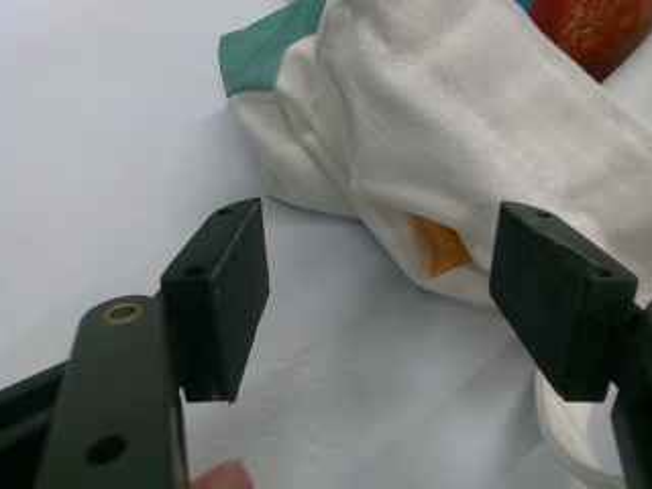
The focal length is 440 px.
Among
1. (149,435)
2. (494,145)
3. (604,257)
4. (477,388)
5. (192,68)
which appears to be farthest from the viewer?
(192,68)

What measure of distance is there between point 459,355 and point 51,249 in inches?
5.90

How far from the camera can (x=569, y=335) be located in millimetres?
77

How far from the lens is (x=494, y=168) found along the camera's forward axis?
120 millimetres

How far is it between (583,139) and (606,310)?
0.070 metres

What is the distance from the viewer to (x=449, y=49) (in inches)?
4.59

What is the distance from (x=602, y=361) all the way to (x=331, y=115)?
0.108 m

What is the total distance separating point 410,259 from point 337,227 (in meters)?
0.037

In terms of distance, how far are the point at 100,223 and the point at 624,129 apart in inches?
7.04

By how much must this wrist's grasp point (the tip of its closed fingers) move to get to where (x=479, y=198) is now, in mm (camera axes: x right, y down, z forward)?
(33, -8, 15)

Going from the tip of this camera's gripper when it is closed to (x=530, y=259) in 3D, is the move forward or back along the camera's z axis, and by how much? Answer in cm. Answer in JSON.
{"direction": "back", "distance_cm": 1.9}

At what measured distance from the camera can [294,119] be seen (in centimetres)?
15.2

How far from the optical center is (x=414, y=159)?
0.410ft

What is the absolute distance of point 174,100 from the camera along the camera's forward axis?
208mm

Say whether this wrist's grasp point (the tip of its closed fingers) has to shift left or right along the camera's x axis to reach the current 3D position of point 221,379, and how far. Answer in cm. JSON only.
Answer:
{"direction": "left", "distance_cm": 3.0}

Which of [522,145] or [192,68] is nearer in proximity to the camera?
[522,145]

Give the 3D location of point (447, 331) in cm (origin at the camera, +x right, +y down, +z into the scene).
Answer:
(4.3, 3.1, 15.5)

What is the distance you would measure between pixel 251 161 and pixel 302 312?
0.238 ft

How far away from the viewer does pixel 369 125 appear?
0.125 m

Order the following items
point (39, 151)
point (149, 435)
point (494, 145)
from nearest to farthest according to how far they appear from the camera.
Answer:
1. point (149, 435)
2. point (494, 145)
3. point (39, 151)

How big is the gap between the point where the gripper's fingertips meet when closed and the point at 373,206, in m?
0.040

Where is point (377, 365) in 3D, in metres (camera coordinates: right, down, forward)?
(0.018, 0.041, 0.147)

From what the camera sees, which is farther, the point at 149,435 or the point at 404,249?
the point at 404,249

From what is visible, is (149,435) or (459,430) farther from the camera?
(459,430)

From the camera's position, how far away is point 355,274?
0.165 meters

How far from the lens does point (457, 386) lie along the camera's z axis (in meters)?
0.144

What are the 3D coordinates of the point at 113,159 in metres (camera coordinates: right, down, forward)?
(-0.088, -0.035, 0.188)
